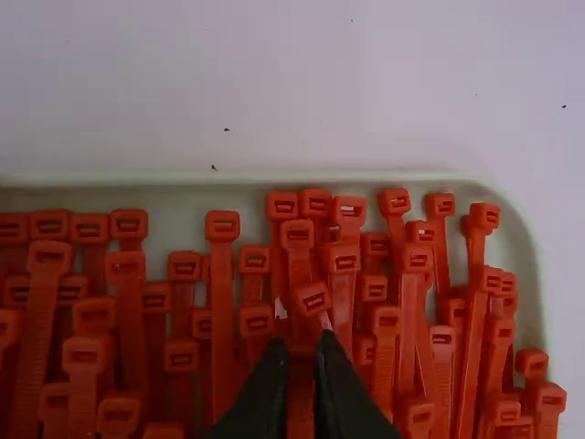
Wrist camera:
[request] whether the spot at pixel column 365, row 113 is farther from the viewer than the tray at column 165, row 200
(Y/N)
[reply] Y
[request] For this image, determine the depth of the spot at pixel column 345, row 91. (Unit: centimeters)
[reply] 12.7 centimeters
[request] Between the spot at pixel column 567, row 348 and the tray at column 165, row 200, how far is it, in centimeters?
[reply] 16.5 centimeters
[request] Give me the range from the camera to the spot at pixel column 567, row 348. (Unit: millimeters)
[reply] 146 millimeters
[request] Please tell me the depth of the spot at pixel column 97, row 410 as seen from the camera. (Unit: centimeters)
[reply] 8.5 centimeters
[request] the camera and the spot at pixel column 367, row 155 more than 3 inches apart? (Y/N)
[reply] Y
